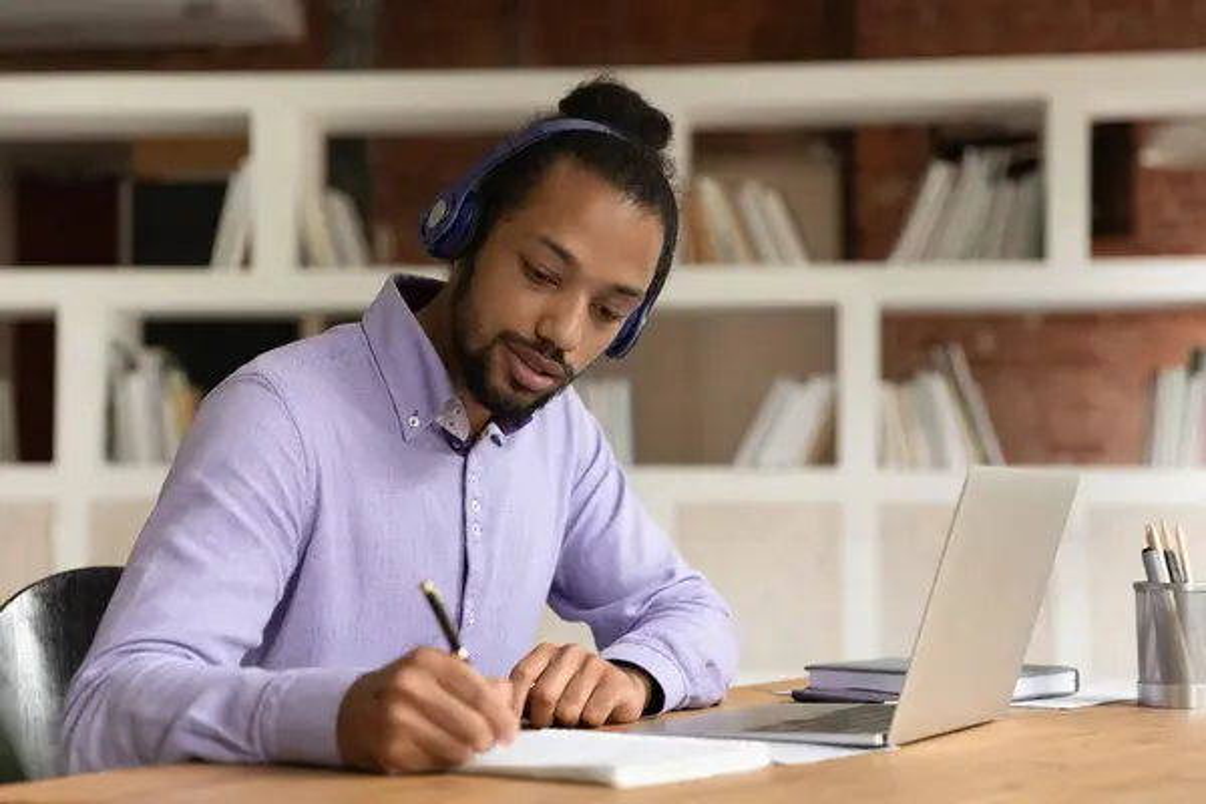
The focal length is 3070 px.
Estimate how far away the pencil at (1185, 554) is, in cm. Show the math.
Opposite edges: (1178, 525), (1189, 583)
True size across the view ~ 4.9 cm
Size in pixels = sqrt((1189 - 1178)**2 + (583 - 525)**2) = 59 px
Distance from the camera = focal length * true size / size in pixels = 3070 * 4.9 / 59 = 255.0 cm
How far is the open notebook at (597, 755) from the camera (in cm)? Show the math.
Opposite edges: (491, 749), (763, 768)
True size across the view ~ 17.8 cm
Size in pixels = sqrt((763 - 491)**2 + (768 - 749)**2) = 273 px
Distance from the camera = focal length * true size / size in pixels = 3070 * 17.8 / 273 = 200.2 cm
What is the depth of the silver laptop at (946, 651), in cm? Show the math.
Opposite edges: (722, 738), (1064, 471)
True size across the view ~ 31.8 cm
Size in pixels = sqrt((1064 - 722)**2 + (738 - 471)**2) = 434 px
Distance from the camera = focal length * true size / size in pixels = 3070 * 31.8 / 434 = 224.9 cm
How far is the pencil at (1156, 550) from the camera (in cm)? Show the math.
Opposite edges: (1147, 524), (1160, 583)
True size across the view ~ 5.0 cm
Size in pixels = sqrt((1160 - 1147)**2 + (583 - 524)**2) = 60 px
Distance from the camera = focal length * true size / size in pixels = 3070 * 5.0 / 60 = 255.8 cm
